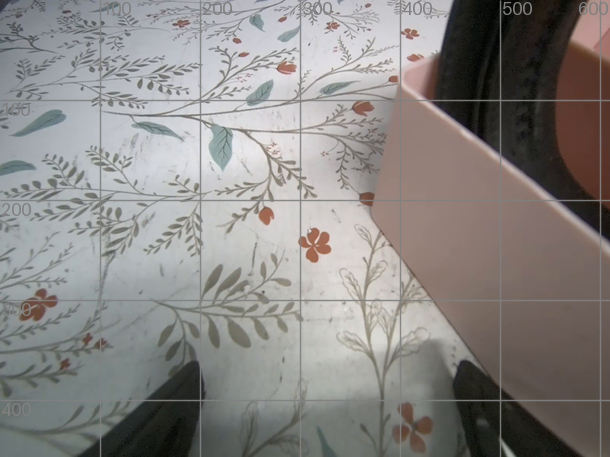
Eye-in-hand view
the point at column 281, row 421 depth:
95 millimetres
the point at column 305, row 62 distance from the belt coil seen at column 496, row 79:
173 millimetres
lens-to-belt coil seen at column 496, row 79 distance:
70 millimetres
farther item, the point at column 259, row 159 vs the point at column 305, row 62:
the point at column 305, row 62
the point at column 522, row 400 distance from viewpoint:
83 millimetres
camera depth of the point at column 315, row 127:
172 millimetres
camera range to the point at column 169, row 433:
84 millimetres
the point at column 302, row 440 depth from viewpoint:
92 millimetres
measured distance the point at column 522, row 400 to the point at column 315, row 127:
164 millimetres
